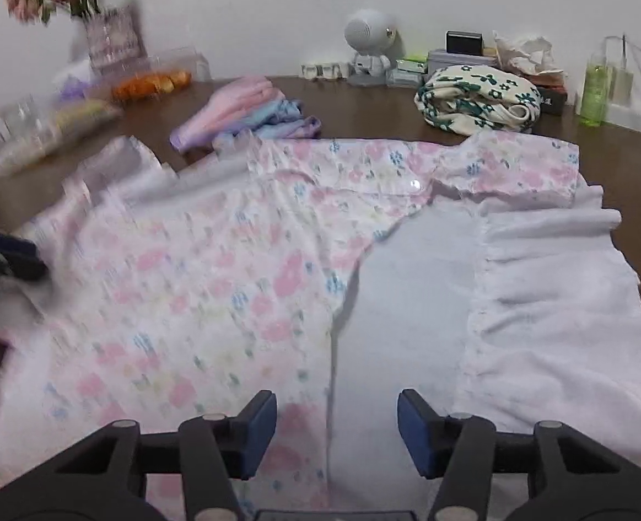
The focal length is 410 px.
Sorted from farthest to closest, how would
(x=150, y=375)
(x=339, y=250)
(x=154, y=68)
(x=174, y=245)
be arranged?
(x=154, y=68), (x=174, y=245), (x=339, y=250), (x=150, y=375)

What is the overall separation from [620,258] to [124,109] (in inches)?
34.74

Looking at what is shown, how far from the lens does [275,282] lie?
9.28 inches

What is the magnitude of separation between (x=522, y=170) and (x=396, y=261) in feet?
0.439

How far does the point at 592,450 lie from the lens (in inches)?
2.58

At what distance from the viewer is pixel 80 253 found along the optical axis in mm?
295

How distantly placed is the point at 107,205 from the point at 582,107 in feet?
1.928

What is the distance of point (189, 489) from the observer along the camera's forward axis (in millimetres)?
61

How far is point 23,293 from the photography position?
246 millimetres

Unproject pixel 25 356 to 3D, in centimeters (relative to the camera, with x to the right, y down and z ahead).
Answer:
(-18.9, 5.6, 20.7)

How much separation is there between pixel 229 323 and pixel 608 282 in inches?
8.41

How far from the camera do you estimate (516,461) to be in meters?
0.075

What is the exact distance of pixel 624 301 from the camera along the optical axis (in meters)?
0.177

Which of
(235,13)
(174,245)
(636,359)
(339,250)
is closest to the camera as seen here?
(636,359)

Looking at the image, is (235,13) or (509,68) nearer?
(509,68)

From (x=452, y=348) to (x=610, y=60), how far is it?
0.558 metres

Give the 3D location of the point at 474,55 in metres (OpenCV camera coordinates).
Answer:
(0.222, -0.308, 0.526)

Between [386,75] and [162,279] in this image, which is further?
[386,75]

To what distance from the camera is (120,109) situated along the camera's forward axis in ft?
2.297

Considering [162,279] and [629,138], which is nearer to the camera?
[162,279]

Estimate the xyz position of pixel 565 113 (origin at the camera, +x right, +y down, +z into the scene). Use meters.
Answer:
(0.343, -0.218, 0.485)

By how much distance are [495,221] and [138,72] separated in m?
0.934

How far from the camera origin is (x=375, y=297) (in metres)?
0.213
